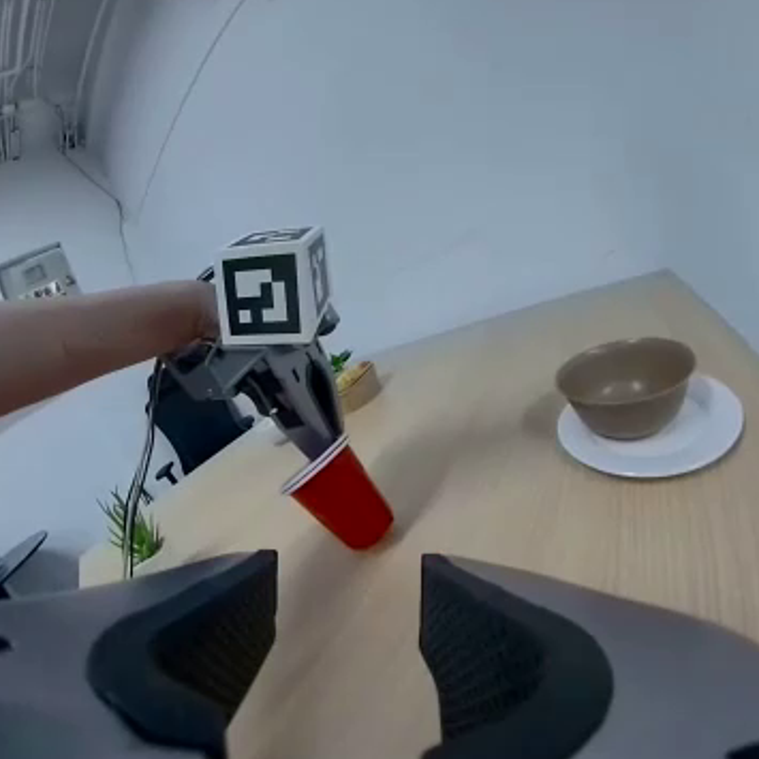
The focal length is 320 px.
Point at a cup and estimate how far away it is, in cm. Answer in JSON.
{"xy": [349, 497], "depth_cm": 24.7}
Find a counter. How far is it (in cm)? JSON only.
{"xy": [522, 509], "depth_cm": 21.8}
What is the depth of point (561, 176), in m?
0.549
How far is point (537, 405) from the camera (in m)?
0.334
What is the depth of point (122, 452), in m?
1.808
